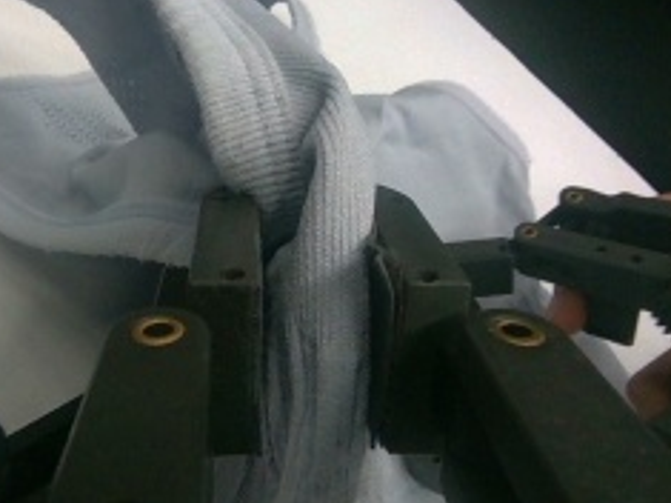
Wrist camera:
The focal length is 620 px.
**Question:** Compare the depth of the spot at (218, 75) and the spot at (27, 332); which is closer to the camera?
**Answer:** The spot at (218, 75) is nearer the lens.

**Question:** Compare the depth of the spot at (32, 175) and the spot at (292, 175); which is closer to the camera?
**Answer:** The spot at (292, 175) is nearer the lens.

**Question:** Compare the depth of the spot at (49, 127) and the spot at (292, 430); which is closer to the camera?
**Answer:** The spot at (292, 430) is nearer the lens.

**Question:** Could you check if the spot at (64, 281) is closer to the camera than 10 cm? Reply YES or NO.
**Answer:** NO

